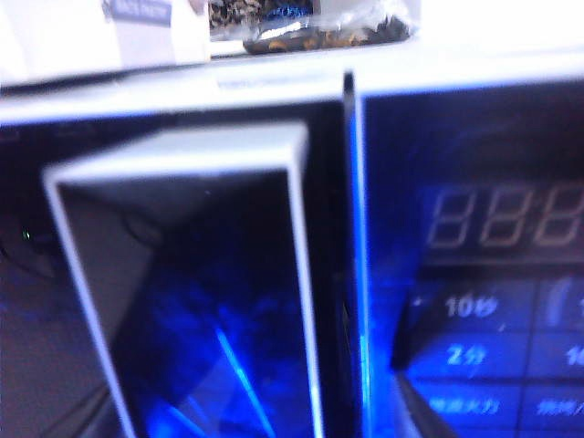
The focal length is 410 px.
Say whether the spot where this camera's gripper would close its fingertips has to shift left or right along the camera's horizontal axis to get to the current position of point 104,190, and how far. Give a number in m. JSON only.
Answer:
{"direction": "left", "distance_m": 0.025}

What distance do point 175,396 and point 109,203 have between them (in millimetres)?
46

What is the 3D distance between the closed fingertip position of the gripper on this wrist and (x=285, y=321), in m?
0.021

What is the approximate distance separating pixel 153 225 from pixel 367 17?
0.837ft

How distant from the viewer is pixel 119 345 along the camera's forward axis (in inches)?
3.41

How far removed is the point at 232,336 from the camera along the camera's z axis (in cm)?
8.5

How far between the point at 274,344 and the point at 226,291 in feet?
0.051

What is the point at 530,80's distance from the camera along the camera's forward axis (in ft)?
0.239

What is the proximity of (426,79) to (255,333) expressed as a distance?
59mm

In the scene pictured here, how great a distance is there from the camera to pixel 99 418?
0.258 ft

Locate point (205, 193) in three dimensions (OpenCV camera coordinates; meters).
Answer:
(-0.016, -0.004, 0.073)

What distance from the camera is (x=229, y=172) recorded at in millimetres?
71

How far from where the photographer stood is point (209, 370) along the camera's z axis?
0.292ft

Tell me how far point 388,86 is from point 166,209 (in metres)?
0.046

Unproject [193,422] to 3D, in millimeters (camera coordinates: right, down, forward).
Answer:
(-24, 47, 95)

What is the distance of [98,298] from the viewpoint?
82 millimetres

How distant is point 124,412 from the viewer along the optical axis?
0.300 ft

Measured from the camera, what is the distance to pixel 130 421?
9.3 centimetres

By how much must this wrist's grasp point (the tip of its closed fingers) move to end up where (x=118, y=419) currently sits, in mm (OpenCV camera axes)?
(-28, 5, -9)

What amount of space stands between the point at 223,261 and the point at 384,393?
0.052 meters

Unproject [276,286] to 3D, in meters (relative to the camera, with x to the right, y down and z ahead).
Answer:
(-0.004, 0.013, 0.080)
